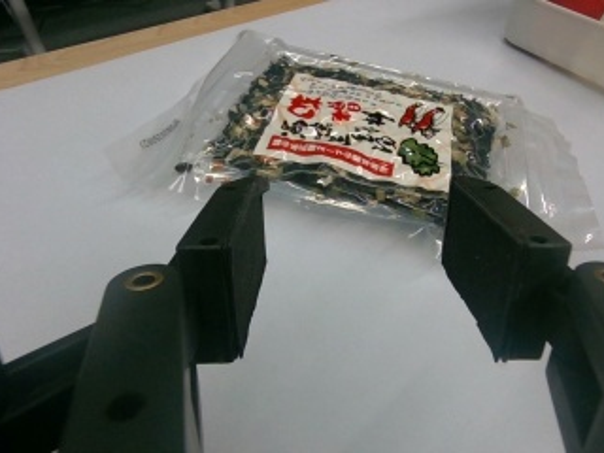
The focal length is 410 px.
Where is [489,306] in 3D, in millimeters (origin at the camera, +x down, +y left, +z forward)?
(18, -41, 87)

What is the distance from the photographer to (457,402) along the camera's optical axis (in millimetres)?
173

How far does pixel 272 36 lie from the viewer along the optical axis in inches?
14.81

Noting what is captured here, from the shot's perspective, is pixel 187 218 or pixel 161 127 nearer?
pixel 187 218

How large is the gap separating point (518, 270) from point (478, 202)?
0.021 m

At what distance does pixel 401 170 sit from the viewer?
0.243 metres

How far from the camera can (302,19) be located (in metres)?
0.401

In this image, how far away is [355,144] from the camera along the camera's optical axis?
0.837ft

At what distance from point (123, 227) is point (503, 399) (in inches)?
8.17

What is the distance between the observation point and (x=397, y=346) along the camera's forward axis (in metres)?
0.189

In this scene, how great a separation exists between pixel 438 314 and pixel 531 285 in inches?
5.13

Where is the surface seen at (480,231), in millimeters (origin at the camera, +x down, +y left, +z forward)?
(1, -41, 91)

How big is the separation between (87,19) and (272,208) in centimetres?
197.5

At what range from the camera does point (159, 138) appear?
0.266 metres

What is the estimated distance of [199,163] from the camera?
24.4 cm

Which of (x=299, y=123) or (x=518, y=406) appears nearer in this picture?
(x=518, y=406)

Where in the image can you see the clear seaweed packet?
[355, 142]
